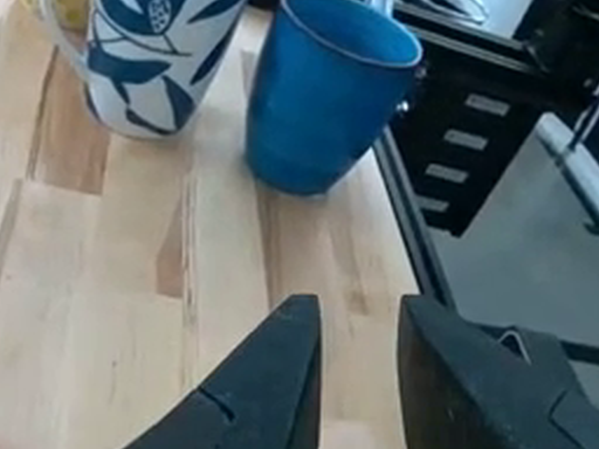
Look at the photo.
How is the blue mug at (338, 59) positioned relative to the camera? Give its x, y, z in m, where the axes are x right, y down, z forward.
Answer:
(0.020, -0.073, 0.399)
